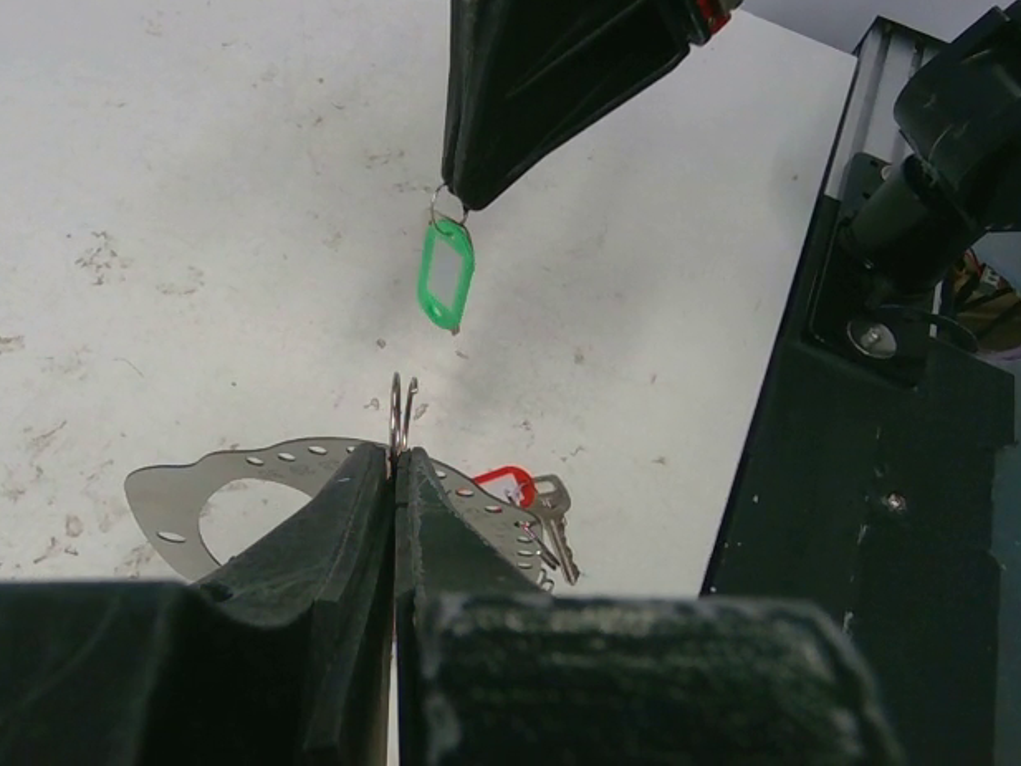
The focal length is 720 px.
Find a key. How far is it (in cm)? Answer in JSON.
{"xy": [551, 505], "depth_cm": 34.3}
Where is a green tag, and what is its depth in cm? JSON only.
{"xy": [449, 253], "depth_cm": 24.2}
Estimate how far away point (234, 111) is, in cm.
46.2
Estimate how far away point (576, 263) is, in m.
0.431
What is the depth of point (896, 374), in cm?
41.3
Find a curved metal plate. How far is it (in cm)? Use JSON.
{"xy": [171, 492], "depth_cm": 32.0}
